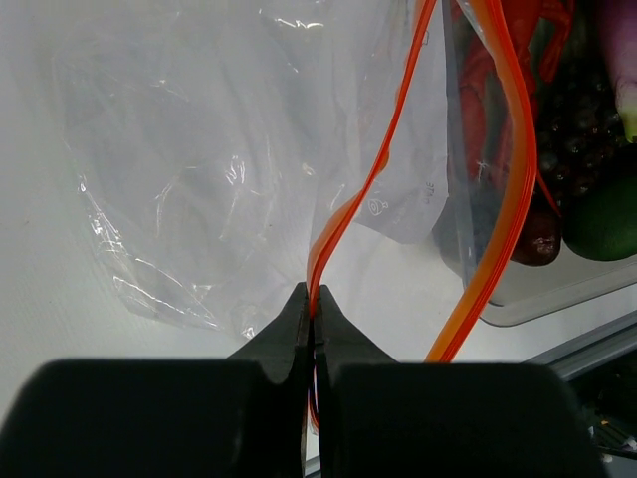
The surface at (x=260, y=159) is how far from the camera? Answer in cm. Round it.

31 cm or so.

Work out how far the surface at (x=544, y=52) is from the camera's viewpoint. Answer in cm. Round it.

Depth: 33 cm.

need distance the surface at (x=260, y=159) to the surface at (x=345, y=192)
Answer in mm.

roughly 75 mm

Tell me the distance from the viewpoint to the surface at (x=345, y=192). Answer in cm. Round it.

32 cm from the camera.

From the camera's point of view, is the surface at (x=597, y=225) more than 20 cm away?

yes

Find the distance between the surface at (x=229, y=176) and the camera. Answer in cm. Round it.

The depth is 30 cm.

